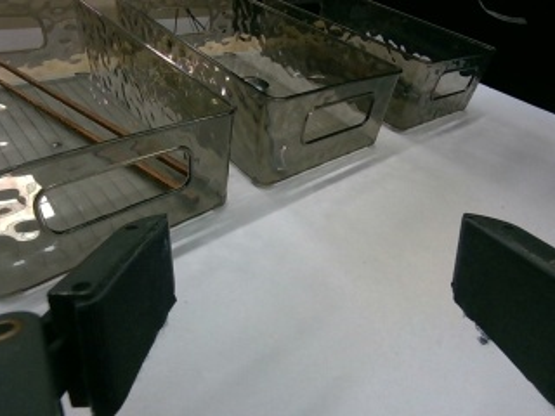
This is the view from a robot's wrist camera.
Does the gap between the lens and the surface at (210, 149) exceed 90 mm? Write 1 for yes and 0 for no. 1
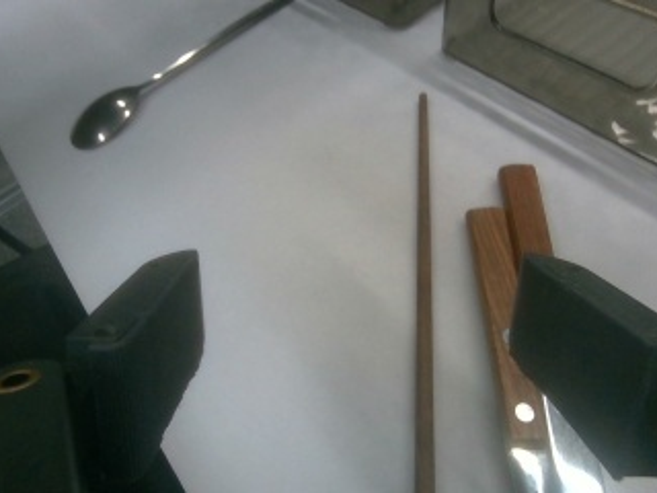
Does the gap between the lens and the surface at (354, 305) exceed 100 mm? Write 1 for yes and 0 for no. 1
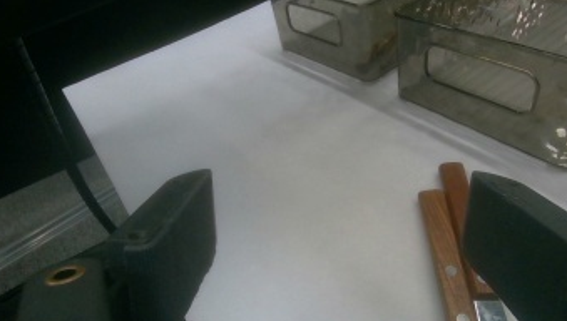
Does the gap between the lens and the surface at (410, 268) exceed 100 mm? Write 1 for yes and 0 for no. 1
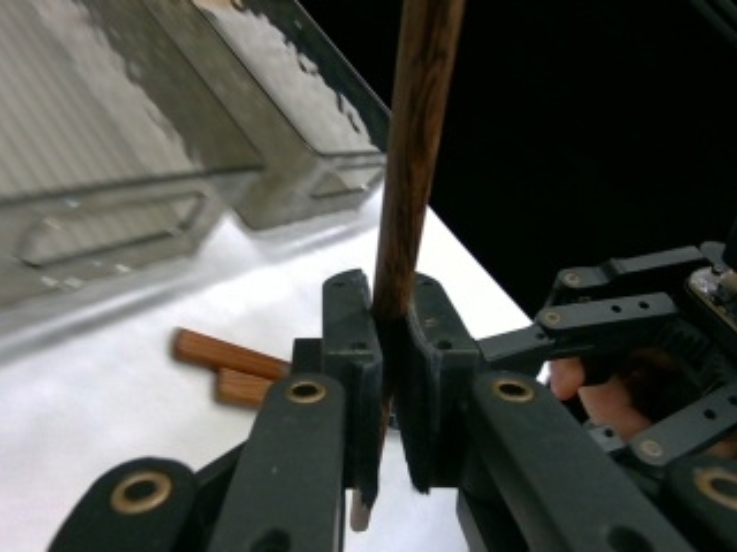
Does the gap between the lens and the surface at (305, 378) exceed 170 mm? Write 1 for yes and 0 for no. 0
